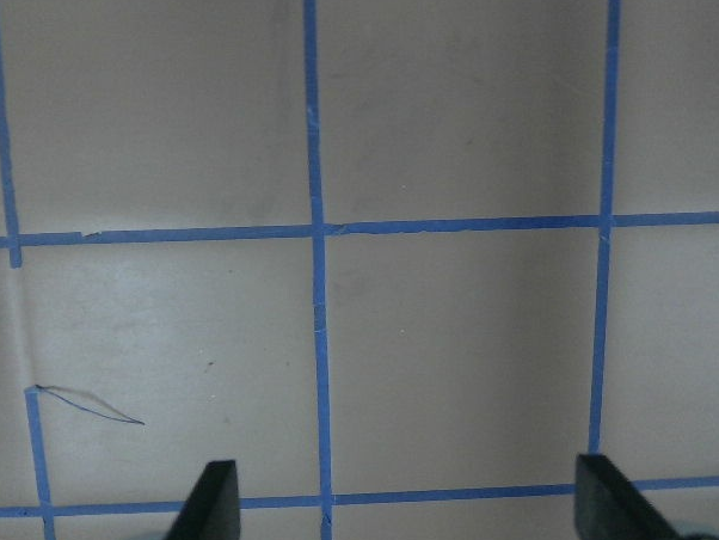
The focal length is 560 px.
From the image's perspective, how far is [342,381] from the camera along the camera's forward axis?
0.479 m

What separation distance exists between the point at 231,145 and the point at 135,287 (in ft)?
0.465

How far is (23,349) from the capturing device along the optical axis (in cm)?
46.6

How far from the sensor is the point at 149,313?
0.464 m

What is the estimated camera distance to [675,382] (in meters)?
0.490

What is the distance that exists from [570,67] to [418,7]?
0.425 feet

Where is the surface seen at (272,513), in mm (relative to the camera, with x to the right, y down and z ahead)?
(-77, 218, 497)

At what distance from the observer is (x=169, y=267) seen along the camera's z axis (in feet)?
1.503

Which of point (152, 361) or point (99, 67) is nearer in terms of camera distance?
point (99, 67)

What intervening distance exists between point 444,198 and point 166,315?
0.251m

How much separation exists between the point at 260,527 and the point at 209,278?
0.230m

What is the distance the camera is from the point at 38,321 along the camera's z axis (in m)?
0.462

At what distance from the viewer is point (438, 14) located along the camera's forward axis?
432mm

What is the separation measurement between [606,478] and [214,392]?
397 millimetres

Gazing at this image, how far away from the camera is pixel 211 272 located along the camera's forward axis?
1.510ft

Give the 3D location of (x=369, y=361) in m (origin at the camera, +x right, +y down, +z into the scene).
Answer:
(0.009, 0.078, 0.477)

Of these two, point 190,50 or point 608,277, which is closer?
point 190,50

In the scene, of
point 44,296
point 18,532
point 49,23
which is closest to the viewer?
point 49,23

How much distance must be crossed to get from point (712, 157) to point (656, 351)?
0.171 m

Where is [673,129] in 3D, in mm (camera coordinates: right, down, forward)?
(257, -115, 453)

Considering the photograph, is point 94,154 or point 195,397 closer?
point 94,154

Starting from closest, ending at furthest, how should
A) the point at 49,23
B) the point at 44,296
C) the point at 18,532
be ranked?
the point at 49,23 → the point at 44,296 → the point at 18,532

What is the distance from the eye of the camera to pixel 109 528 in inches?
19.49
